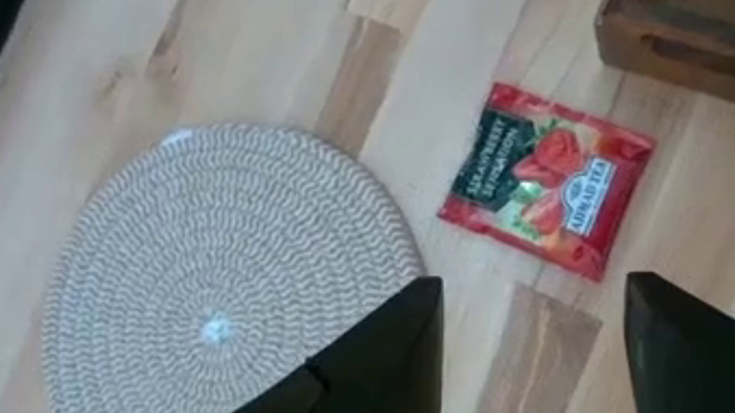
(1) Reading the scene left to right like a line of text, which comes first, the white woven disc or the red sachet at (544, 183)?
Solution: the white woven disc
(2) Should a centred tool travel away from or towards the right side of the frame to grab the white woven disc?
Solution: away from
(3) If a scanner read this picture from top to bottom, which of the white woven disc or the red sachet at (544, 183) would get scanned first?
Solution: the red sachet
